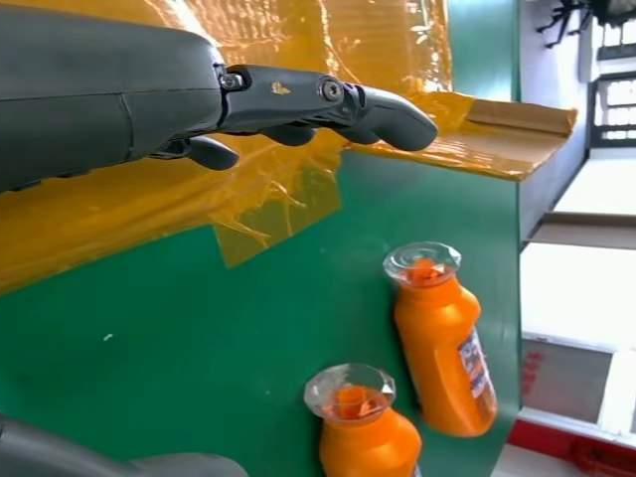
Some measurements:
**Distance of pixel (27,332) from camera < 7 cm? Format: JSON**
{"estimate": false}

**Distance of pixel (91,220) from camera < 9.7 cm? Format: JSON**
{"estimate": false}

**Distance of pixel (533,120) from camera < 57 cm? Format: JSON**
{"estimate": true}

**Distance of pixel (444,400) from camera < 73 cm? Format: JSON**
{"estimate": true}

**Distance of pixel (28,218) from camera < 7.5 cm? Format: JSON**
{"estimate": false}

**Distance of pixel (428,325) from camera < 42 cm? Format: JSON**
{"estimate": true}

